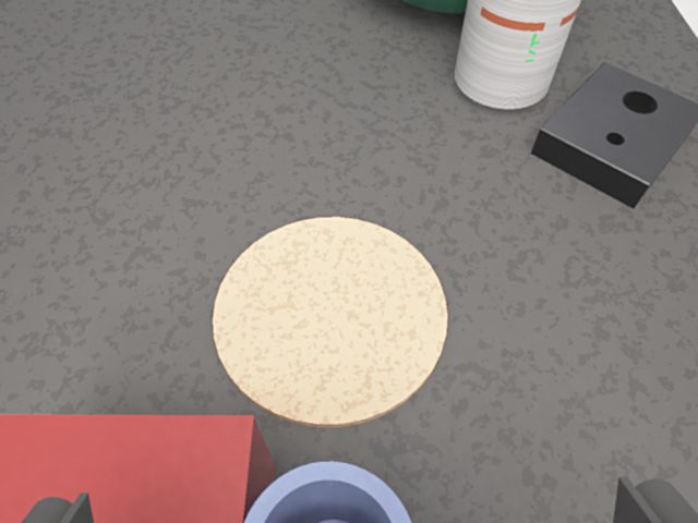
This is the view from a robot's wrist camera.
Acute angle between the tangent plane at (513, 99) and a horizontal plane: 90°
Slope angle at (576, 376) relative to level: 0°
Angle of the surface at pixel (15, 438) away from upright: 90°
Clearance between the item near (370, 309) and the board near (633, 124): 90mm
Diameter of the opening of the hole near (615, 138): 9mm
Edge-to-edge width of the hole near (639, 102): 18mm
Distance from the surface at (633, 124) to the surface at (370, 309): 164mm
